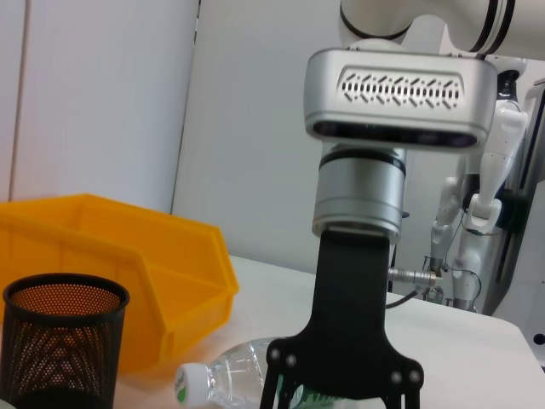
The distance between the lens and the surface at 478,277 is 181.8 cm.
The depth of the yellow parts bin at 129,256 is 43.4 cm.
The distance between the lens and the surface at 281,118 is 86.2 cm.
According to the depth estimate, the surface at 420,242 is 265.8 cm from the camera.
